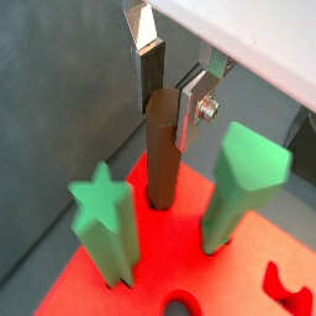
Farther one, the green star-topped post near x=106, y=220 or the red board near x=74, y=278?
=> The red board.
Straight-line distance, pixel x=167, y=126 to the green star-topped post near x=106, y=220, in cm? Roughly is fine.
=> 7 cm.
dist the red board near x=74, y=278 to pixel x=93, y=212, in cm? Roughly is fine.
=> 11 cm.
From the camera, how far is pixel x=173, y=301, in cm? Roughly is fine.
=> 21 cm.
